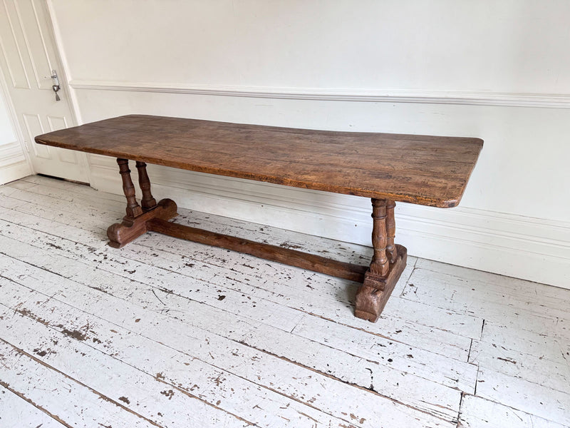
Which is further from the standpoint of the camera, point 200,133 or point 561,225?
point 200,133

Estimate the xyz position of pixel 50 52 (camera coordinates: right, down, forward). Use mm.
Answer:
(-1935, -1330, 3312)

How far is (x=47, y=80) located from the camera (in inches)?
135

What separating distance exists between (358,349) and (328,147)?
0.96m

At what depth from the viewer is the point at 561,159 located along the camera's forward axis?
1.93 metres

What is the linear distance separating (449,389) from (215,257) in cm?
147

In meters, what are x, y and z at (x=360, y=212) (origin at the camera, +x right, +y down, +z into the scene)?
(0.47, -0.01, 2.49)

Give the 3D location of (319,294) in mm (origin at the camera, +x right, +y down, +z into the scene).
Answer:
(181, 420, 2107)

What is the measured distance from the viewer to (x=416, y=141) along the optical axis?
6.66 feet

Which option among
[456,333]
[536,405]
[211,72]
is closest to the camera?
[536,405]

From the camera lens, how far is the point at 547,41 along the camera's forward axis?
1.78 metres

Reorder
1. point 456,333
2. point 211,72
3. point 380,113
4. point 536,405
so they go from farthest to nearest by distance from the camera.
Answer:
point 211,72 > point 380,113 > point 456,333 > point 536,405

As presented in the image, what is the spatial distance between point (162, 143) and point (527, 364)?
2.03 meters

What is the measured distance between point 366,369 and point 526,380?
609mm

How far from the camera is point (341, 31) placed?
2.19 meters

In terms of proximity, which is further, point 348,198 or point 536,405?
point 348,198

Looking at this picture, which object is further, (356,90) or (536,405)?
(356,90)

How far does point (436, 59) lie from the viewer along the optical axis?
2.02 meters

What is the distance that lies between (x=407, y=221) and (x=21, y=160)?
12.4 feet

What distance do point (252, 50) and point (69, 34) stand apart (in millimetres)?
1691

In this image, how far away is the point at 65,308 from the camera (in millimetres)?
2074

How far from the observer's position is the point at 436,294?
6.80ft

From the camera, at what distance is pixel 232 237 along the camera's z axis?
8.28ft
